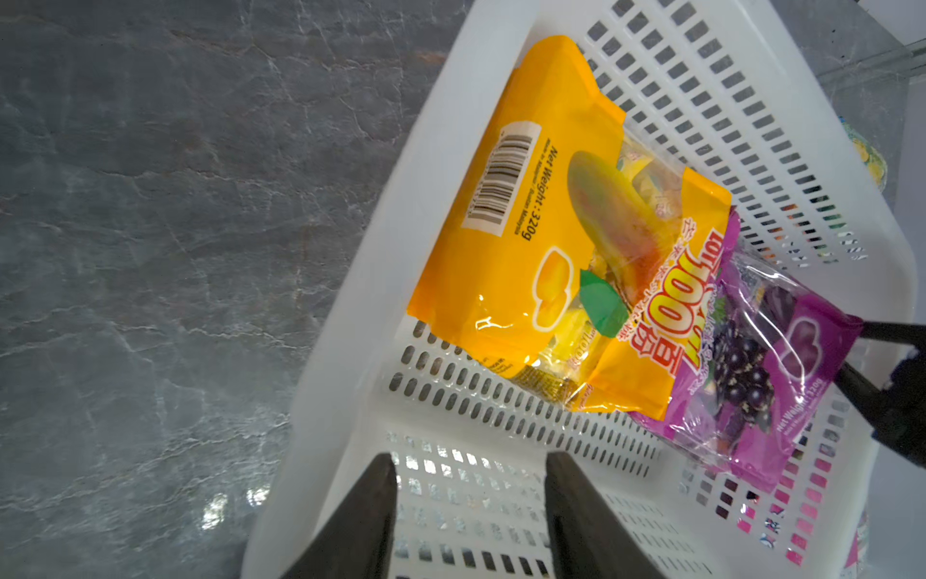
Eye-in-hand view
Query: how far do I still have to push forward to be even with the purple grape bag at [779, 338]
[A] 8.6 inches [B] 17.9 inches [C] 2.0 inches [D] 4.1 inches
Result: D
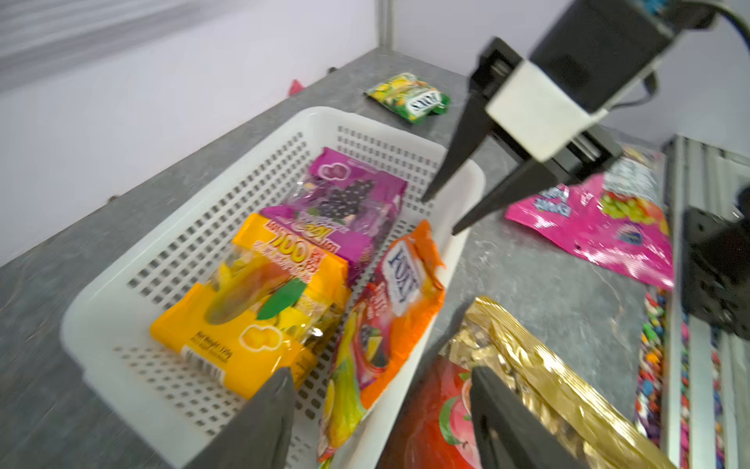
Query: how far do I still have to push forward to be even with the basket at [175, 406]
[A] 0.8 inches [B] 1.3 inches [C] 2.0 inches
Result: C
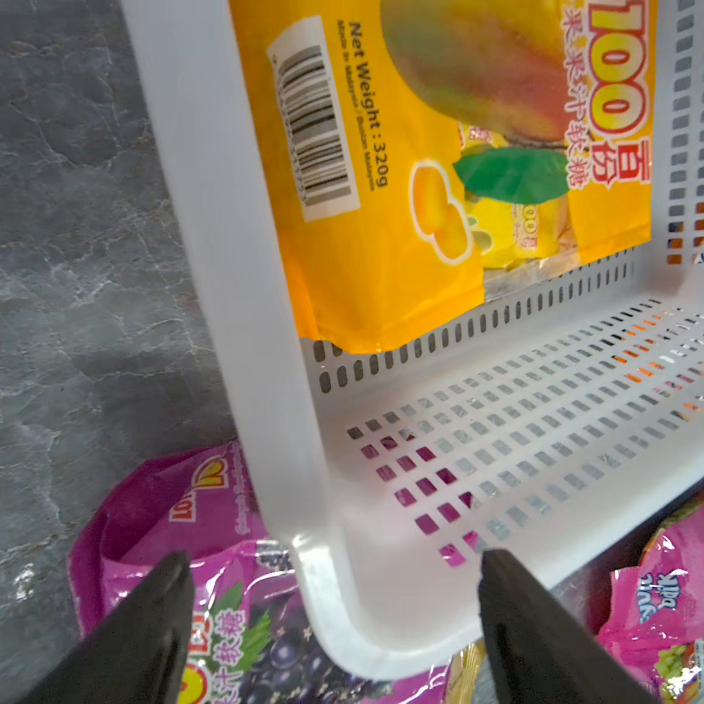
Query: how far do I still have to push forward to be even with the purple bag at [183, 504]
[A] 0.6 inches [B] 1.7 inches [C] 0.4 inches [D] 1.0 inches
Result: B
